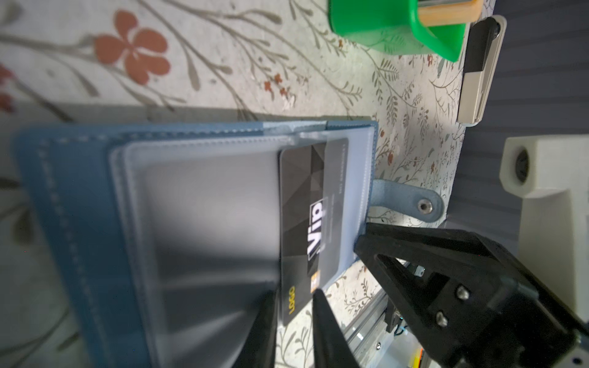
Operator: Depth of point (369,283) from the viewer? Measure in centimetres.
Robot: 21.8 centimetres
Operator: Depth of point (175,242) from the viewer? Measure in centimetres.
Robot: 6.2 centimetres
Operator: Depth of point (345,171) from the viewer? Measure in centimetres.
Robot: 12.1 centimetres
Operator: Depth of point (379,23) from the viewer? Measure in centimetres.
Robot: 8.2 centimetres
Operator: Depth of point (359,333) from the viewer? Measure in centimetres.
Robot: 22.4 centimetres
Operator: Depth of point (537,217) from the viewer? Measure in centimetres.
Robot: 12.2 centimetres
